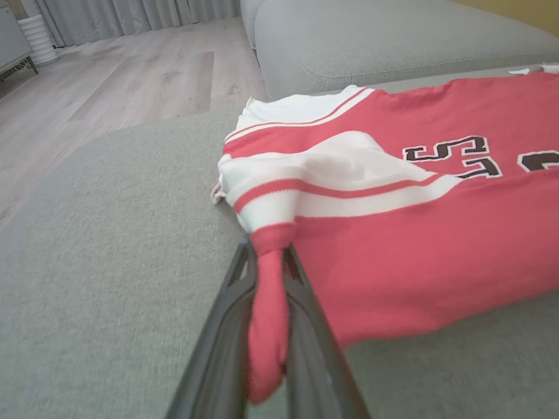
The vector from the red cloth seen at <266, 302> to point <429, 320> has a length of 8.2 centimeters.
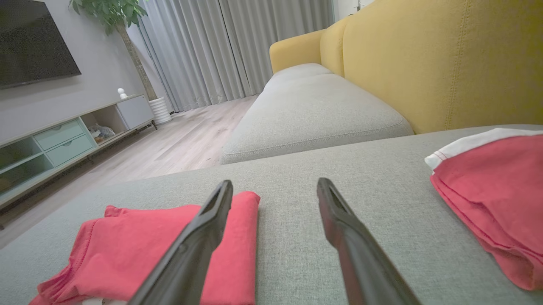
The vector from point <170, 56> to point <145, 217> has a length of 406.7 centimeters.
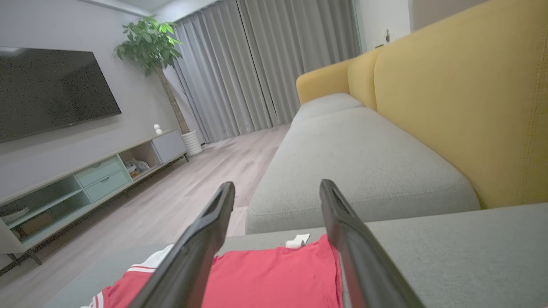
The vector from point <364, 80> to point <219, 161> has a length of 177.5 centimeters.
